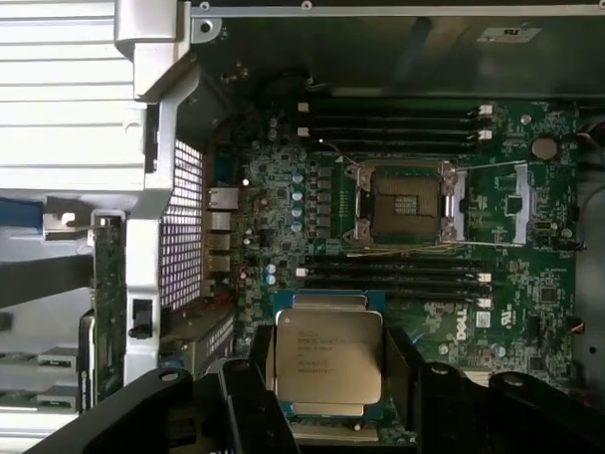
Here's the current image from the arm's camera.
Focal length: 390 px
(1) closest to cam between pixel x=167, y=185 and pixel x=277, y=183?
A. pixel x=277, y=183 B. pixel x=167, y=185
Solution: B.
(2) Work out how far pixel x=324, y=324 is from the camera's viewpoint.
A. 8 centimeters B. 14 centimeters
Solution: B.
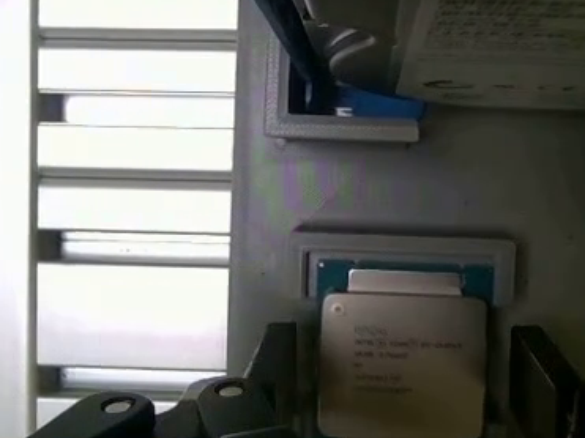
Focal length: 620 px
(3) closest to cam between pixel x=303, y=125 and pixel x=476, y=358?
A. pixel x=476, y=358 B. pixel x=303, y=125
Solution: B.
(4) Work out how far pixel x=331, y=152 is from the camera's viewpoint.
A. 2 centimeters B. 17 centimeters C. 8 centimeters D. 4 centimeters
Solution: B.
